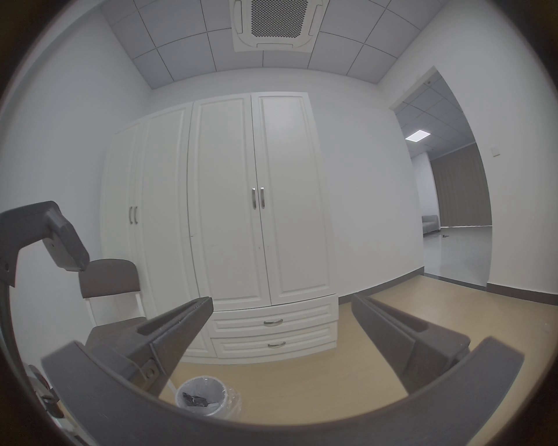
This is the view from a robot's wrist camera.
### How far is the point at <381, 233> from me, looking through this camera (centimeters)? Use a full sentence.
Seen from the camera, the point at <381, 233> lies at a depth of 145.9 centimeters.

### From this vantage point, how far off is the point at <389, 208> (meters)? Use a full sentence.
The distance between the lens and the point at <389, 208> is 1.486 meters.

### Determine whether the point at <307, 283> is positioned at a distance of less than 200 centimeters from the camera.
Yes.

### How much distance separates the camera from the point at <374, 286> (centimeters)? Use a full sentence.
Measured from the camera, the point at <374, 286> is 143.5 centimeters away.

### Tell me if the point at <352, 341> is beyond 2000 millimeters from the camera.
No.

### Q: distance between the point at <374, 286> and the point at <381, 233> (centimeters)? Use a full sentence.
The distance of the point at <374, 286> from the point at <381, 233> is about 59.1 centimeters.

